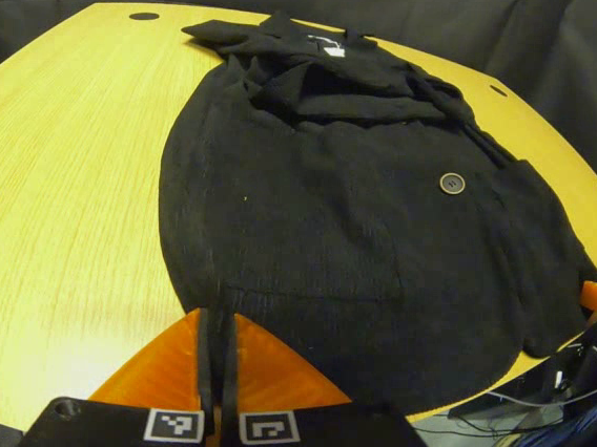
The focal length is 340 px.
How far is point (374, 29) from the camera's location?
0.726 metres

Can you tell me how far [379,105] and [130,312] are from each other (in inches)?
11.58

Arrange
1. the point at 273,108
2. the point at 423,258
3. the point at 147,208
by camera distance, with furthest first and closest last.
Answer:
the point at 273,108 → the point at 423,258 → the point at 147,208

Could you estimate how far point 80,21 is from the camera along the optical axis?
1.155 feet

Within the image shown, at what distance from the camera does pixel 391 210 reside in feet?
0.721

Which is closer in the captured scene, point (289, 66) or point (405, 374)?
point (405, 374)

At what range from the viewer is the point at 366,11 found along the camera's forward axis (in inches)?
26.79

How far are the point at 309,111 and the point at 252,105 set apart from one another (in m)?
0.047

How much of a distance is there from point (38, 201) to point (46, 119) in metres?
0.101

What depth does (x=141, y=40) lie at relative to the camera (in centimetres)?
33.4

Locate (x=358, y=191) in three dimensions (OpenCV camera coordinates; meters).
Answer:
(0.041, -0.023, 0.220)

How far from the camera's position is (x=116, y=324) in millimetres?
130

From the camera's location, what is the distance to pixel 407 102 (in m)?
0.326

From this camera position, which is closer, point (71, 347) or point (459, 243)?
point (71, 347)

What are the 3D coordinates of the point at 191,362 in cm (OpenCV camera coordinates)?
(-3.4, 5.7, 10.4)

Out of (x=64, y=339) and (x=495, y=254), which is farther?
(x=495, y=254)

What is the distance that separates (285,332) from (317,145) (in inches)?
6.27

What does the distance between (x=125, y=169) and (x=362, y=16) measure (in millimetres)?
805

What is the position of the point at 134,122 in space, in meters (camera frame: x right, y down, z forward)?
(-0.124, -0.087, 0.221)

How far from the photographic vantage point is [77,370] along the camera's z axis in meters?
0.109

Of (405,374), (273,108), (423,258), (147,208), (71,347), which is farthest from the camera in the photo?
(273,108)

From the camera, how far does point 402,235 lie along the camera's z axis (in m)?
0.208

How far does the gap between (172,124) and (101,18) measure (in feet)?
1.277
